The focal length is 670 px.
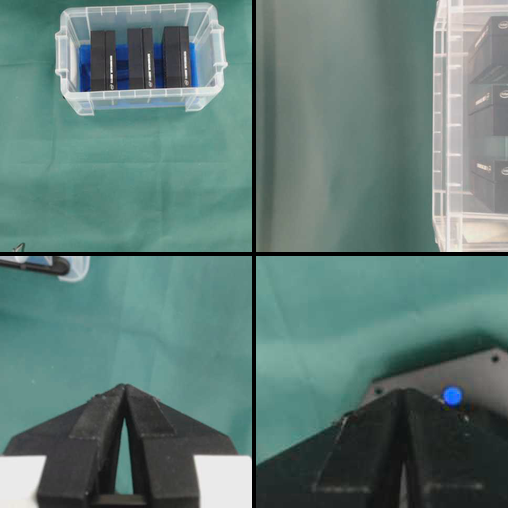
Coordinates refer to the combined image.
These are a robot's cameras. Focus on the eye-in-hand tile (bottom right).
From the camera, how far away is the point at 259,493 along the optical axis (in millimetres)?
90

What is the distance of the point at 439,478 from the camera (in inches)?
3.79

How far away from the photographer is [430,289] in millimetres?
439

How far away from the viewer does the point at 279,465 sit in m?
0.100

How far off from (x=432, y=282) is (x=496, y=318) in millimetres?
49

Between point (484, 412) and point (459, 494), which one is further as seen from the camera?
point (484, 412)

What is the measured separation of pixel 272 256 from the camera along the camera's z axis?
43.5 cm

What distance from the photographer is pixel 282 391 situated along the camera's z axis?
18.55 inches

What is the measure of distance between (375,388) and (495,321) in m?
0.091

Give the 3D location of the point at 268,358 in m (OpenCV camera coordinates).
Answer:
(-0.078, -0.016, 0.462)

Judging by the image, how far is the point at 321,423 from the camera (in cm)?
48.0

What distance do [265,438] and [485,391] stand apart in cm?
16.5

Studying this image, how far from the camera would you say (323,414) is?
0.476 metres

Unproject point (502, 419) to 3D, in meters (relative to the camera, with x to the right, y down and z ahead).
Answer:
(0.068, 0.021, 0.382)

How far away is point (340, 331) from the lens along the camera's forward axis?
45.3 centimetres

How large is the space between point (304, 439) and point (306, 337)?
0.251ft

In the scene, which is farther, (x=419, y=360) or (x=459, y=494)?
(x=419, y=360)

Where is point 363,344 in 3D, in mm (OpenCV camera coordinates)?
(-13, -25, 455)

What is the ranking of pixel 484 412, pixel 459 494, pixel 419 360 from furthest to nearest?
pixel 419 360 → pixel 484 412 → pixel 459 494

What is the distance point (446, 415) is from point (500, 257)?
32.2 centimetres

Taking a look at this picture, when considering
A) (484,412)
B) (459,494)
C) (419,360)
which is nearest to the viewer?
(459,494)
